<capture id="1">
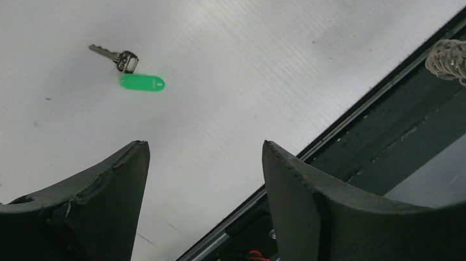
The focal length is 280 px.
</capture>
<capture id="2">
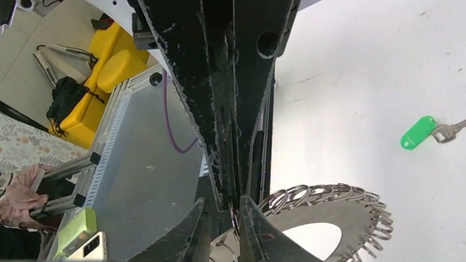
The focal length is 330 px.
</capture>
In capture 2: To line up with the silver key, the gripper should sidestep right.
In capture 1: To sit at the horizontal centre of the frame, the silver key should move right.
